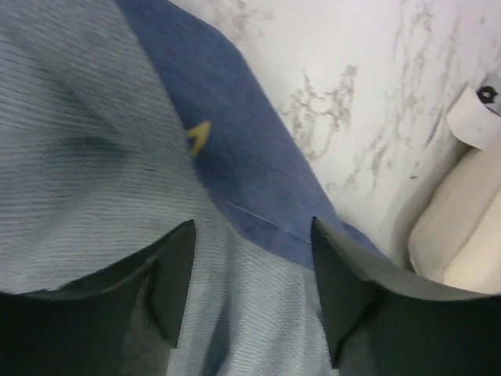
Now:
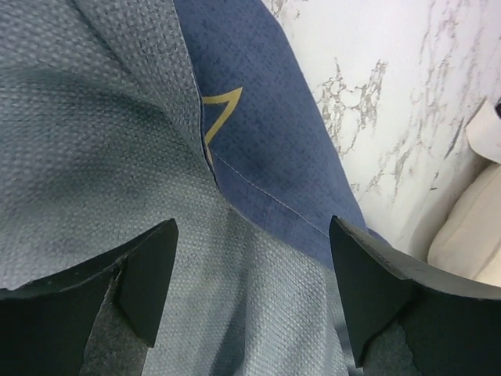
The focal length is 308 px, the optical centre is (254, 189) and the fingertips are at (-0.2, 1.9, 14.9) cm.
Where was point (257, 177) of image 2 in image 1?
[235, 196]
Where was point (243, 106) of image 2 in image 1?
[212, 137]
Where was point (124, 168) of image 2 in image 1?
[103, 199]
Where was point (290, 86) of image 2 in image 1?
[254, 111]
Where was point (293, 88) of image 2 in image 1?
[258, 113]
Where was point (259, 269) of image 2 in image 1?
[239, 277]
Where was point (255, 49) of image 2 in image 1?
[217, 82]
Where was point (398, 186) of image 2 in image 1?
[377, 180]
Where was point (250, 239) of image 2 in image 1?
[230, 248]
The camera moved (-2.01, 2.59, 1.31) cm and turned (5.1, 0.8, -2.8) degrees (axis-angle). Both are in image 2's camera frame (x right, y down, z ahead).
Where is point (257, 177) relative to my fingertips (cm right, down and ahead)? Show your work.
Same point in image 1: (235, 196)
Lens distortion: small
Corrected for the turn = (235, 196) rotated by (-5.1, -0.8, 2.8) degrees = (230, 223)
Shift in y = 223 - 177 = 46 px
Pixels from centre = 223 - 189 = 34 px
Depth = (focal length × move down - pixels from centre × move ahead) / shift = (308 × 2.59 - 34 × 1.31) / 46 = (797.72 - 44.54) / 46 = 753.18 / 46 = 16.4 cm
Right of the camera = (x - centre x) × depth / focal length = (257 - 254) × 16.4 / 308 = 0.2 cm
Down from the camera = (y - centre y) × depth / focal length = (177 - 189) × 16.4 / 308 = -0.6 cm
Offset = (right, down, depth) - fingertips = (0.2, -0.6, 16.4) - (-0.2, 1.9, 14.9) = (0.4, -2.5, 1.5) cm
Between the fingers? no
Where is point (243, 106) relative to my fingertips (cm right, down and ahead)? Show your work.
Same point in image 1: (212, 137)
Lens distortion: small
Corrected for the turn = (212, 137) rotated by (-5.1, -0.8, 2.8) degrees = (210, 163)
Shift in y = 163 - 106 = 57 px
Pixels from centre = 163 - 189 = -26 px
Depth = (focal length × move down - pixels from centre × move ahead) / shift = (308 × 2.59 - (-26) × 1.31) / 57 = (797.72 - (-34.06)) / 57 = 831.78 / 57 = 14.6 cm
Right of the camera = (x - centre x) × depth / focal length = (243 - 254) × 14.6 / 308 = -0.5 cm
Down from the camera = (y - centre y) × depth / focal length = (106 - 189) × 14.6 / 308 = -3.9 cm
Offset = (right, down, depth) - fingertips = (-0.5, -3.9, 14.6) - (-0.2, 1.9, 14.9) = (-0.3, -5.8, -0.3) cm
Between the fingers? no
